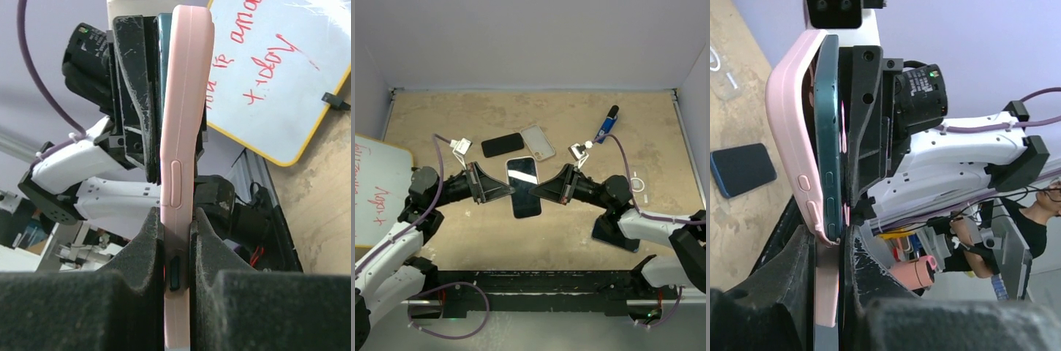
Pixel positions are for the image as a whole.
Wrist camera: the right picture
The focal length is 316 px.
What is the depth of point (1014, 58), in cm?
66.2
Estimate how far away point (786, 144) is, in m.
0.101
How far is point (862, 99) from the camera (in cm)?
22.1
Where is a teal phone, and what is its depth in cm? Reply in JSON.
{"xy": [827, 131], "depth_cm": 10.0}
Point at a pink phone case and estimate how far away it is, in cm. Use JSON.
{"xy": [790, 125], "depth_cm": 9.7}
